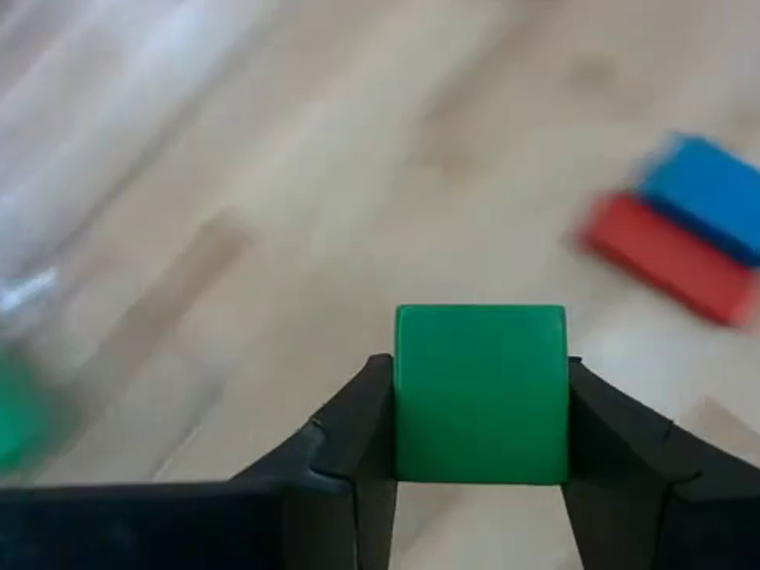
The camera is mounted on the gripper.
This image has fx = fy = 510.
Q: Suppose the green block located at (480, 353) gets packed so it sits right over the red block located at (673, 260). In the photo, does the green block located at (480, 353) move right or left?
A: right
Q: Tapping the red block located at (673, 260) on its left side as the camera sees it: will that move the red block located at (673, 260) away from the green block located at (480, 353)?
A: yes
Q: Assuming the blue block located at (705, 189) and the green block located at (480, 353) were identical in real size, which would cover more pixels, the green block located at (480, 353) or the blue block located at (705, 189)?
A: the green block
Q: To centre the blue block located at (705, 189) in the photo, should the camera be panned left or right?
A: right
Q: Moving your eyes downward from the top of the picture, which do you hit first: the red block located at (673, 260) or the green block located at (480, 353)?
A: the red block
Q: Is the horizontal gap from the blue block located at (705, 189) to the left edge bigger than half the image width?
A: yes
